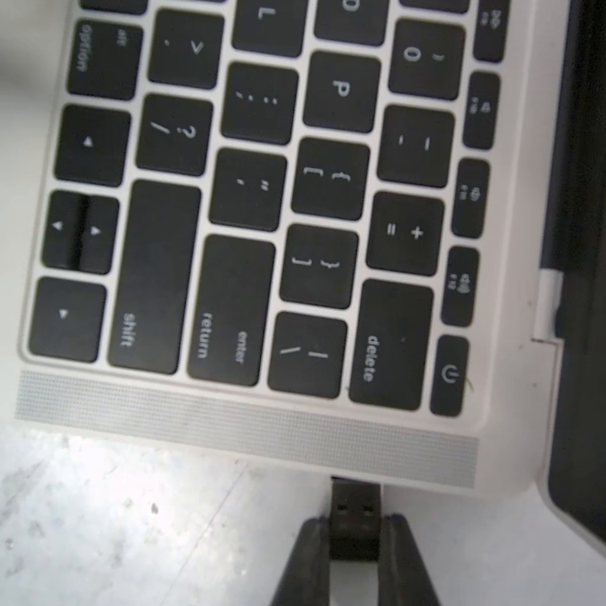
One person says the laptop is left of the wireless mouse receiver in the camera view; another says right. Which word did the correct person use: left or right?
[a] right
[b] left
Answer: [b] left
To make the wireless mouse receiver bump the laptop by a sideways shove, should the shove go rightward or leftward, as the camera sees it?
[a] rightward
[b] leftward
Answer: [b] leftward
